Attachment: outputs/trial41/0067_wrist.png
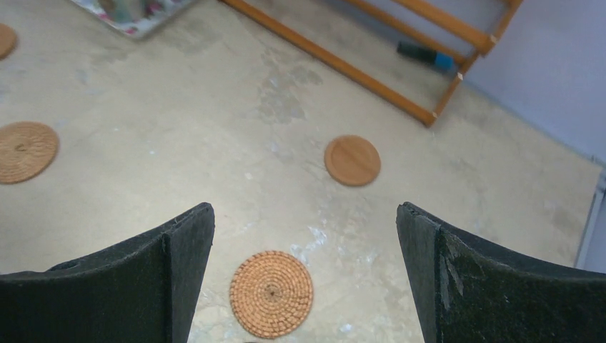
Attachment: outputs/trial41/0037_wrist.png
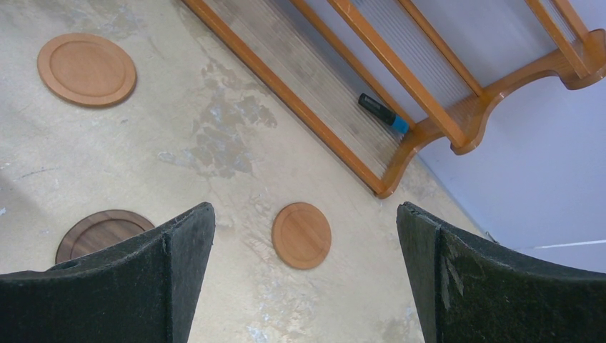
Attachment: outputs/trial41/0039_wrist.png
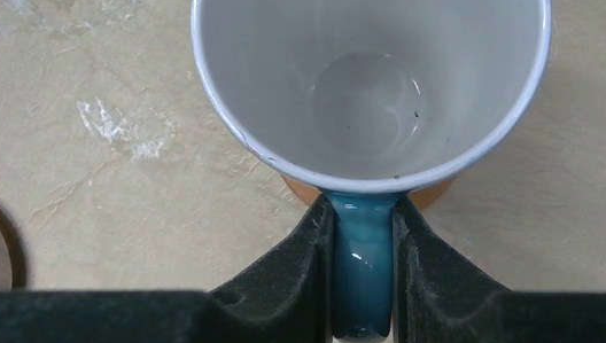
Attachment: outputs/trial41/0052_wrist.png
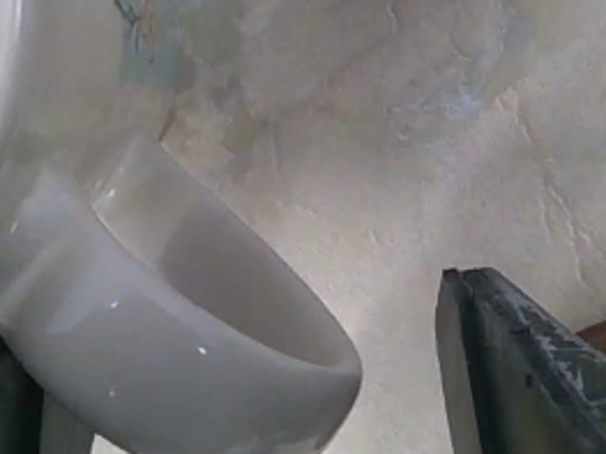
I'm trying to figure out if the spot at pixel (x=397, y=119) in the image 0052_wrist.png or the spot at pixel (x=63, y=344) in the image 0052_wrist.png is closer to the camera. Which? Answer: The spot at pixel (x=63, y=344) in the image 0052_wrist.png
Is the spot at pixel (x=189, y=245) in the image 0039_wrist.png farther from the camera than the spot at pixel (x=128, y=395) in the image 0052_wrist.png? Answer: Yes
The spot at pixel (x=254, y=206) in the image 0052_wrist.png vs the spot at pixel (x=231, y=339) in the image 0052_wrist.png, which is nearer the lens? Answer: The spot at pixel (x=231, y=339) in the image 0052_wrist.png
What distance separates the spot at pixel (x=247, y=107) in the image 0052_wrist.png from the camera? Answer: Approximately 0.227 metres
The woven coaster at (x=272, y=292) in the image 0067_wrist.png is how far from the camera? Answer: Approximately 0.404 metres
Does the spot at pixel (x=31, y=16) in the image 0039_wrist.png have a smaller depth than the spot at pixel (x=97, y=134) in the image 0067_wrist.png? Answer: Yes
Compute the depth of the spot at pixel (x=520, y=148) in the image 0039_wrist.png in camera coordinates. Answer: Approximately 0.217 metres
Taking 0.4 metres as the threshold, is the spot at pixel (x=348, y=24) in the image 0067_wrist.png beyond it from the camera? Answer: Yes
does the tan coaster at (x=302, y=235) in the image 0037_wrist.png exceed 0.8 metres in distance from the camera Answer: No
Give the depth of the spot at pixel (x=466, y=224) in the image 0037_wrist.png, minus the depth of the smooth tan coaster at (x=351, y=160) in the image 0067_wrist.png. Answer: 0.132 metres
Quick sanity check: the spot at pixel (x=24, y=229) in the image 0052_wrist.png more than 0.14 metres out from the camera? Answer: No
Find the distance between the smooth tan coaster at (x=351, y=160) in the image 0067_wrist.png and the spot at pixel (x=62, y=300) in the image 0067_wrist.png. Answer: Approximately 0.457 metres
